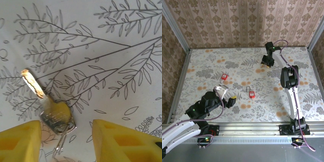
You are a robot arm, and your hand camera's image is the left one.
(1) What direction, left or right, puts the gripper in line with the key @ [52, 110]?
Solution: Left, I think.
